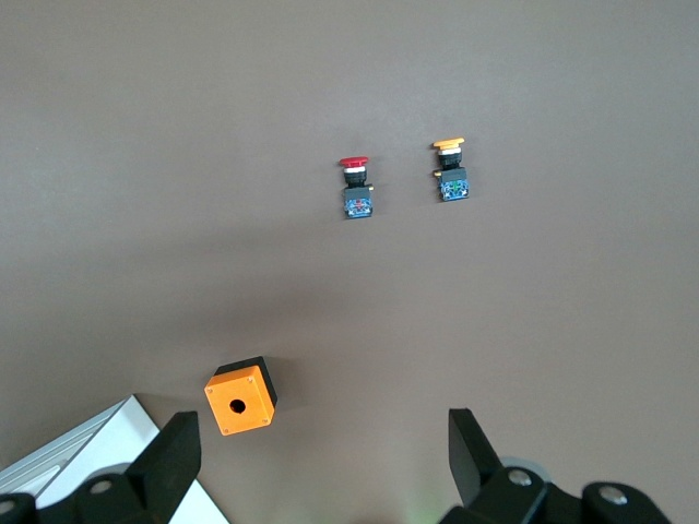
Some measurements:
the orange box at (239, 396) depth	0.574 m
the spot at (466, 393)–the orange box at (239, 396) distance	0.333 m
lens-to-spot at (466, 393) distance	0.638 m
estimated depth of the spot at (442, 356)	0.625 m
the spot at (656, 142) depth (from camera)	0.553 m
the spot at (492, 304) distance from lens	0.606 m
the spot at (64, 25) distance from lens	0.527 m
